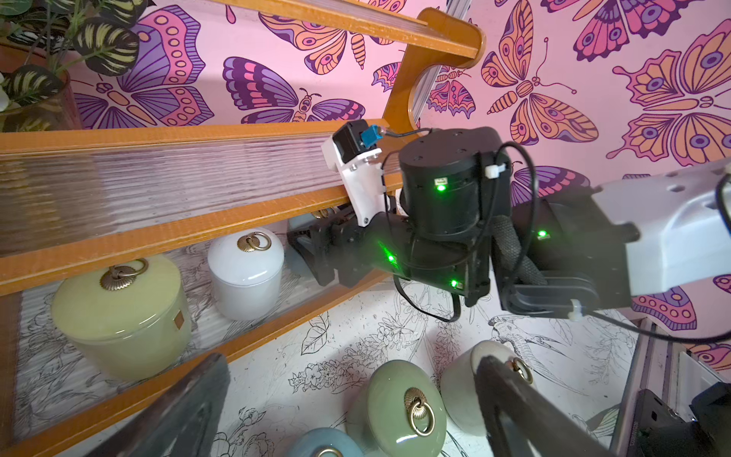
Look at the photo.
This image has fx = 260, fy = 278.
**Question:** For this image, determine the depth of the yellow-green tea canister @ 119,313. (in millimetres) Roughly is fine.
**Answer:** 187 millimetres

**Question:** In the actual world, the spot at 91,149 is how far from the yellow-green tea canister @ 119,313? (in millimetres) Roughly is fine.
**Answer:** 138 millimetres

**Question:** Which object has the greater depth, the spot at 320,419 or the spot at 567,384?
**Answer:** the spot at 567,384

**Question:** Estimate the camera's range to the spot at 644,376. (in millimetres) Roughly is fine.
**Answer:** 425 millimetres

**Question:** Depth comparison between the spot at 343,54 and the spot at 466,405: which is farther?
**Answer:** the spot at 343,54

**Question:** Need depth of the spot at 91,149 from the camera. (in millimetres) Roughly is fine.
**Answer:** 220 millimetres

